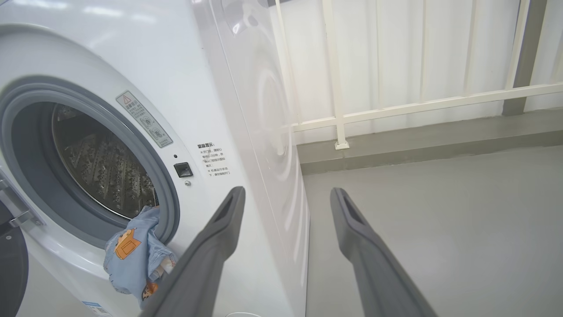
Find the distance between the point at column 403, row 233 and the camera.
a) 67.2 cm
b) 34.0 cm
a

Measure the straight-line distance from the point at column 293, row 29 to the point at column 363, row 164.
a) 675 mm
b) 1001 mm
a

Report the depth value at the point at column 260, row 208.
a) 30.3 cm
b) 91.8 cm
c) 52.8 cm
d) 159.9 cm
a

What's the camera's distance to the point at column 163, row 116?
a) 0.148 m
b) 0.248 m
b

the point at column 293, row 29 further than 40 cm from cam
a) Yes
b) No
a

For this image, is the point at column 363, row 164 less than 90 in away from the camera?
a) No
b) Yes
b

